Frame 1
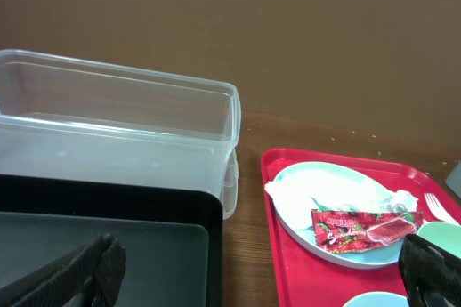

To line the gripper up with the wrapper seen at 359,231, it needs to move 11.1 centimetres right.
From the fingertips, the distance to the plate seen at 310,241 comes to 24.2 centimetres.
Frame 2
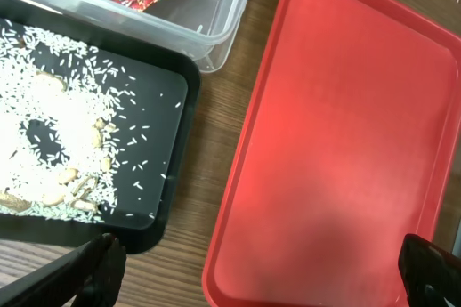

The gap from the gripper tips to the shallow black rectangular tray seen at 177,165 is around 20.9 centimetres.
